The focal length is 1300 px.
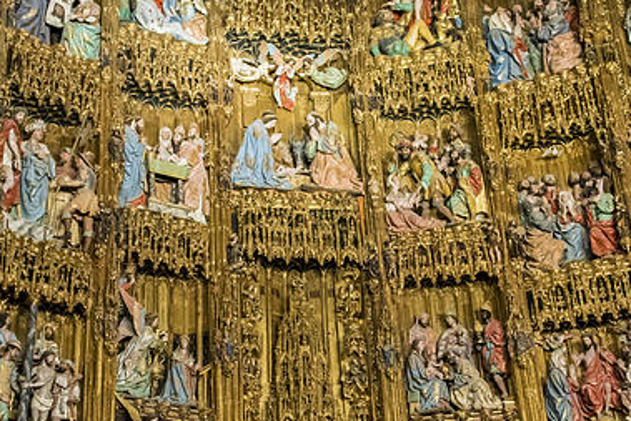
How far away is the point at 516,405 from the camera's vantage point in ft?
56.0

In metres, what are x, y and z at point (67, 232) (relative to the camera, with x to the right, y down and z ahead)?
(-3.18, 0.28, 16.49)

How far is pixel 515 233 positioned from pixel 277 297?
11.0 feet

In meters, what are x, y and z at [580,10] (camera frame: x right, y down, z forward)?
(3.92, -2.97, 19.38)

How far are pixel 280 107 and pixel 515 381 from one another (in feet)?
17.5

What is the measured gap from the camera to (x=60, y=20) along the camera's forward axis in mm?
17922

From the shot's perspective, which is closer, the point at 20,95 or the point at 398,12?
the point at 20,95

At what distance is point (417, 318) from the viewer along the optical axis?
17.9 meters

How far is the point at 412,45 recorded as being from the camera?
19967 mm

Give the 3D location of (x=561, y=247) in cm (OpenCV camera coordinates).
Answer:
(334, 49, 1798)

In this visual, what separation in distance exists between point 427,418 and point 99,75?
20.9ft

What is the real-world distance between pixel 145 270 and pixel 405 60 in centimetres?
538

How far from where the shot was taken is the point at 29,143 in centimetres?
1679

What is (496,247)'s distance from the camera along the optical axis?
1791cm

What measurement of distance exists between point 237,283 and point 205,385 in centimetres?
145

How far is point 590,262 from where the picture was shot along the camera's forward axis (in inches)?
696

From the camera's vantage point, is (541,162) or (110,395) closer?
(110,395)

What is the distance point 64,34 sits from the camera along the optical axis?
58.8 ft

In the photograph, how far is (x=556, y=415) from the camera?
672 inches

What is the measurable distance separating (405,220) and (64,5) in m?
5.71
